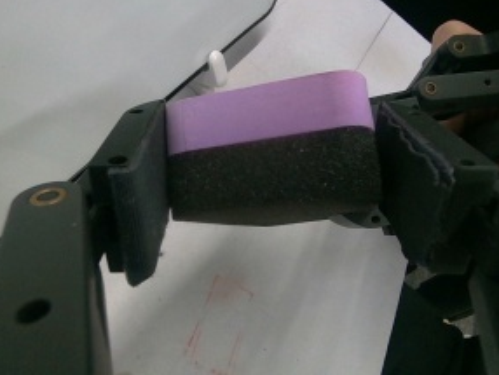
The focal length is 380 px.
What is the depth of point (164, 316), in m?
0.183
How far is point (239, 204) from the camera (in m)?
0.095
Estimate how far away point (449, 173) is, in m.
0.072
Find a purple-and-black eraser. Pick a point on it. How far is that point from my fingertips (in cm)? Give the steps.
Where the fingertips would meet: pixel (264, 149), depth: about 10.8 cm
Purple-and-black eraser: pixel (274, 161), depth: about 9.1 cm
Ahead = object depth - fingertip depth = 9.1 - 10.8 = -1.7 cm
Right of the fingertips: about 0.2 cm
Down from the fingertips: about 0.4 cm
Straight-line distance = sqrt(ahead^2 + right^2 + down^2) = sqrt((-1.7)^2 + 0.2^2 + 0.4^2) = 1.8 cm
